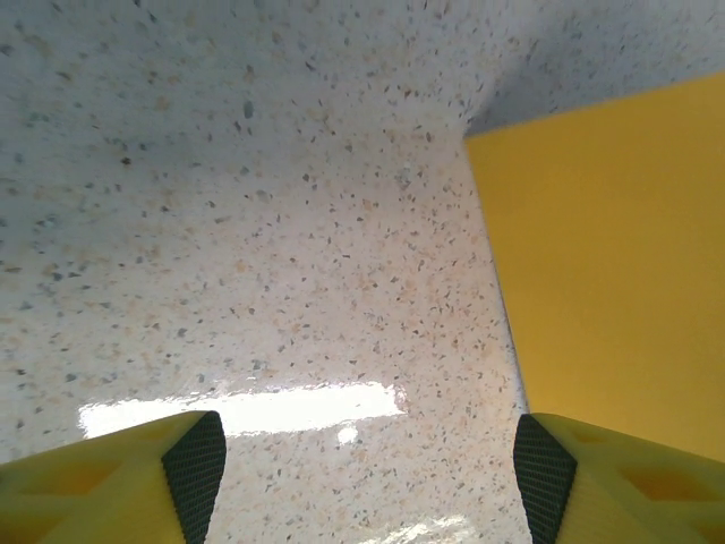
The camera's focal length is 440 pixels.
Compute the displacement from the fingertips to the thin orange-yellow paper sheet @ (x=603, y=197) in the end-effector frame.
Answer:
Right 0.08 meters, up 0.03 meters and forward 0.08 meters
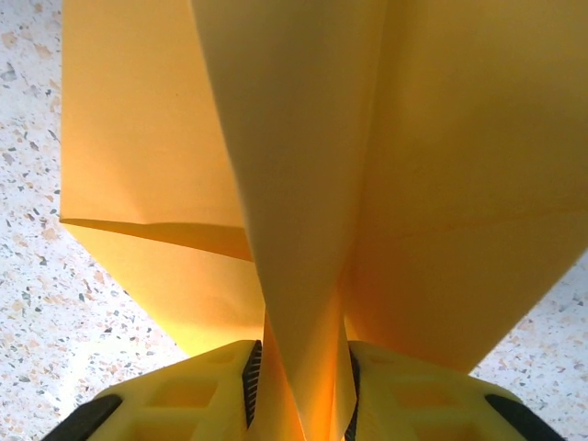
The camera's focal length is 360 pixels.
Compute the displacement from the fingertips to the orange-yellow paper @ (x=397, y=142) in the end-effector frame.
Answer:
Right 0.02 meters, up 0.05 meters and forward 0.02 meters
